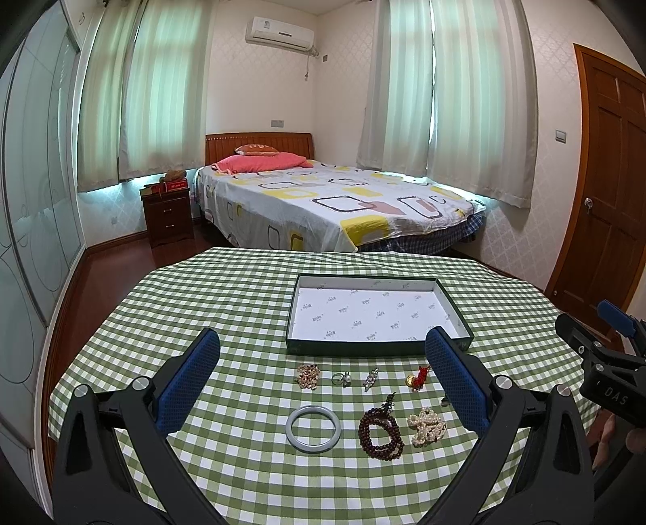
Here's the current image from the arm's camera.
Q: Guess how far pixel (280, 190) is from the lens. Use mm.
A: It's about 1245 millimeters away.
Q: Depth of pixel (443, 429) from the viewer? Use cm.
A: It's 25.1 centimeters away.
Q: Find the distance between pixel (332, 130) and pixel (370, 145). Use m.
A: Looks like 0.712 meters.
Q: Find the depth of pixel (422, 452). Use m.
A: Pixel (422, 452) sits about 0.224 meters away.
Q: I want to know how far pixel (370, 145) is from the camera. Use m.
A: It's 2.208 meters away.
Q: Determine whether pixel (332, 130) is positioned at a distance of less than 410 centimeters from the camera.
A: yes
